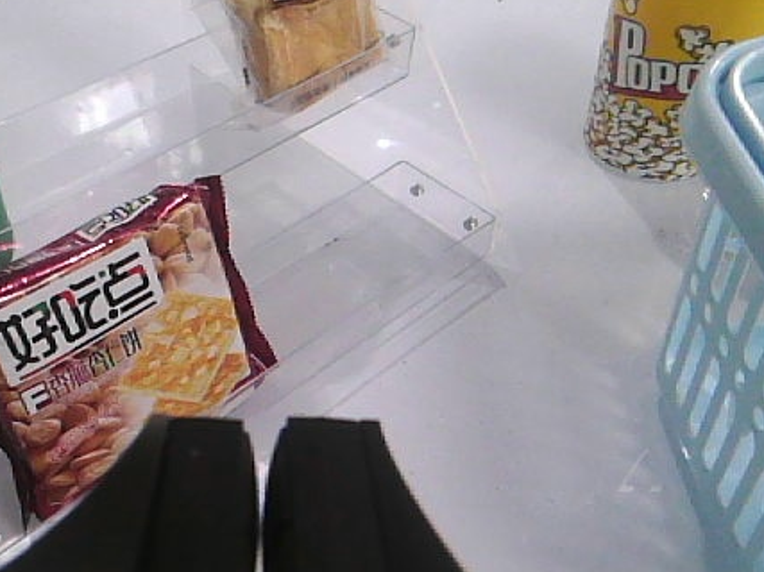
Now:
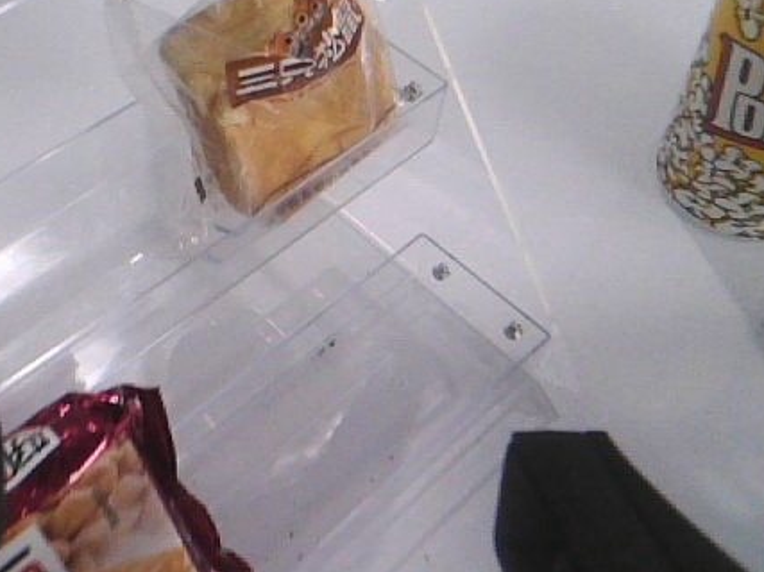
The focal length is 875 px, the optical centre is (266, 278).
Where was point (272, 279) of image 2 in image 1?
[293, 202]
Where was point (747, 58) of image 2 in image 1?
[631, 28]
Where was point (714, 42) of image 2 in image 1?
[611, 24]
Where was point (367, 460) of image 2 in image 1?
[362, 308]
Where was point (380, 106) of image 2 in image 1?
[368, 38]
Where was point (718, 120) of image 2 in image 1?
[618, 81]
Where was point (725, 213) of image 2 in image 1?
[632, 158]
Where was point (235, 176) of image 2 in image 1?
[270, 65]
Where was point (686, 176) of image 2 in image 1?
[602, 133]
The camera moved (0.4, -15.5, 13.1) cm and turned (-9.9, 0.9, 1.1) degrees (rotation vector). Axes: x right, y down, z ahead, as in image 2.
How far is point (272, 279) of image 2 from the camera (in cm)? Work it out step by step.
In image 1: (293, 202)
Lens distortion: small
With the camera's turn undone = (293, 202) rotated by (9.9, -0.9, -1.1) degrees = (277, 45)
Shift in y = 45 - 279 = -234 px
Pixels from centre = 45 - 278 = -233 px
Depth = (focal length * move down - pixels from centre * move ahead) / shift = (875 * (-15.5) - (-233) * 13.1) / (-234) = (-13562.5 - (-3052.3)) / (-234) = -10510.2 / (-234) = 44.9 cm
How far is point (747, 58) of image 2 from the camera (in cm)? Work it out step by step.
In image 1: (631, 28)
Lens distortion: small
With the camera's turn undone = (631, 28) rotated by (9.9, -0.9, -1.1) degrees = (633, -151)
Shift in y = -151 - 58 = -209 px
Pixels from centre = -151 - 278 = -429 px
Depth = (focal length * move down - pixels from centre * move ahead) / shift = (875 * (-15.5) - (-429) * 13.1) / (-209) = (-13562.5 - (-5619.9)) / (-209) = -7942.6 / (-209) = 38.0 cm
